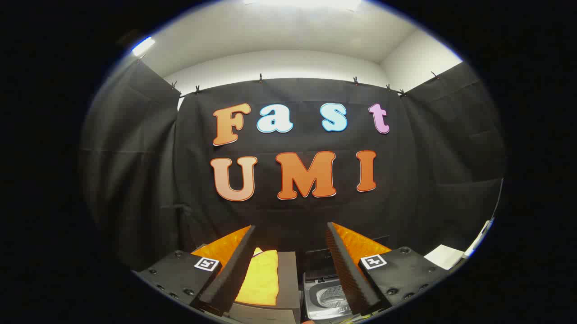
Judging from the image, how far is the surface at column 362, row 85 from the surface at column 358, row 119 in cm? Roughly 46.7 centimetres
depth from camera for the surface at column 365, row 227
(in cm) Roughly 88.7 centimetres
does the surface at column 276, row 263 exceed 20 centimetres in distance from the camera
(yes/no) Yes
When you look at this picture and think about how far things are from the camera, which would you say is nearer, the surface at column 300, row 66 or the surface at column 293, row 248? The surface at column 293, row 248
